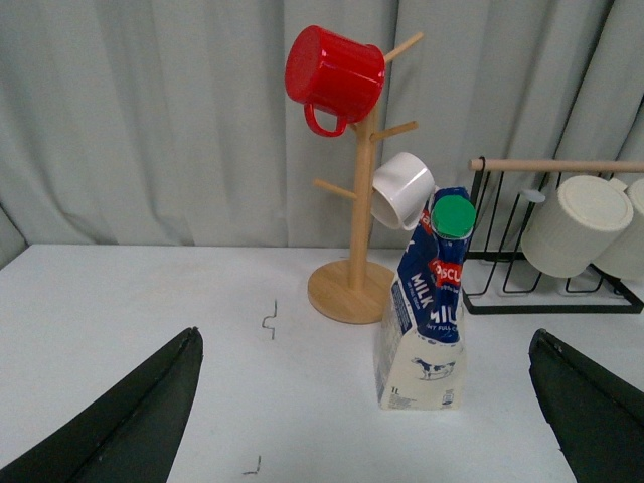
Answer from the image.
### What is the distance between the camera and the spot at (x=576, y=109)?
Close to 498 mm.

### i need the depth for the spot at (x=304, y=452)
Depth: 343 mm.

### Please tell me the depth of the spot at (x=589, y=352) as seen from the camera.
It's roughly 449 mm from the lens.

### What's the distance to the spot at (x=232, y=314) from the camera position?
Roughly 493 mm from the viewpoint.

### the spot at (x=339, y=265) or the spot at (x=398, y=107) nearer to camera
The spot at (x=398, y=107) is closest.

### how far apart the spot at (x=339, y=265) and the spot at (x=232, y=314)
Looks like 162 mm.

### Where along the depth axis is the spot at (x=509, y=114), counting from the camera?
506 mm from the camera.

